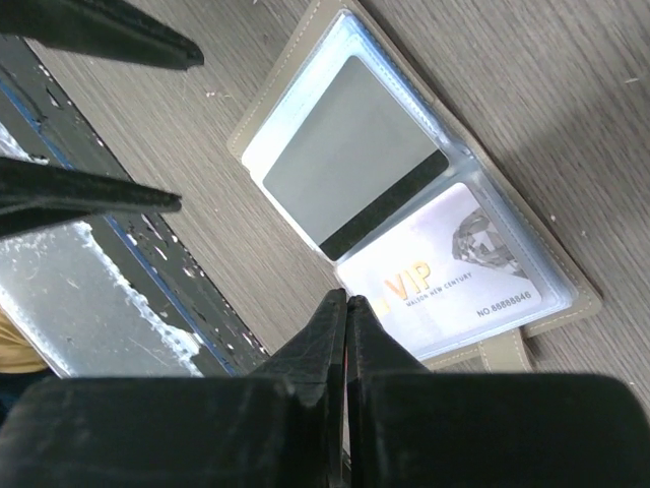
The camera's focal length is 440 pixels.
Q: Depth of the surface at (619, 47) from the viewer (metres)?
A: Around 0.12 m.
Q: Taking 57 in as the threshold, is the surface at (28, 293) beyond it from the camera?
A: no
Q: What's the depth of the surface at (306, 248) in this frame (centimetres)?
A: Its depth is about 24 cm.
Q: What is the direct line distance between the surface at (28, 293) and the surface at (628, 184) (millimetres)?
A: That's roughly 660 mm.
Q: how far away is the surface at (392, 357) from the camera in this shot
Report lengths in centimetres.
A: 9 cm, roughly.
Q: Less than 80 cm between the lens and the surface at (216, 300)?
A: yes
